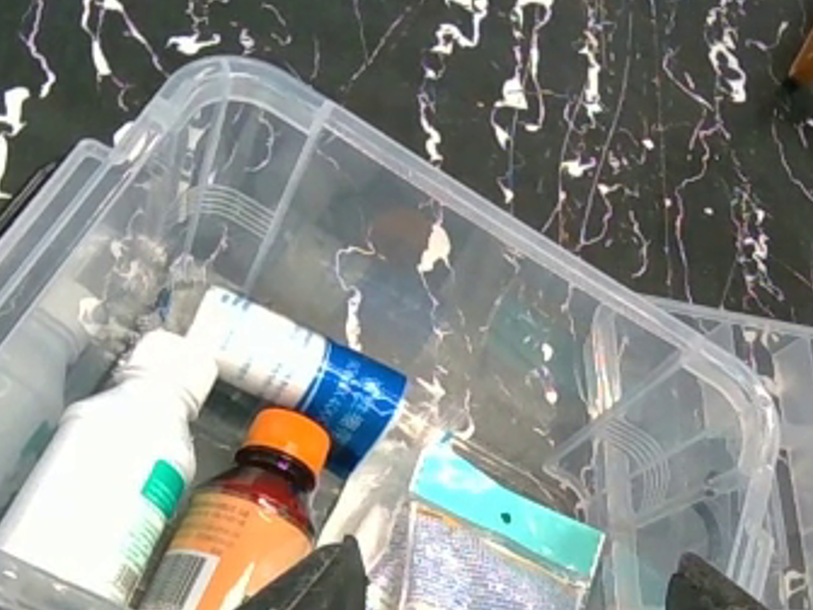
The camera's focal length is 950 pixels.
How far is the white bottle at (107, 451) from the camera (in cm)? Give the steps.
True size ≈ 4.2 cm
Edges: (61, 426), (182, 492)
Apparent size = √((182 - 61)² + (492 - 426)²) = 138 px
Depth = focal length × true size / apparent size = 950 × 4.2 / 138 = 28.9 cm
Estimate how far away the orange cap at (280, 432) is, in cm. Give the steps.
True size ≈ 2.8 cm
Edges: (251, 422), (328, 451)
Apparent size = √((328 - 251)² + (451 - 422)²) = 82 px
Depth = focal length × true size / apparent size = 950 × 2.8 / 82 = 32.4 cm
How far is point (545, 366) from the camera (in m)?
0.35
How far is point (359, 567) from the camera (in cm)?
15.2
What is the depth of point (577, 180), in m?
0.48
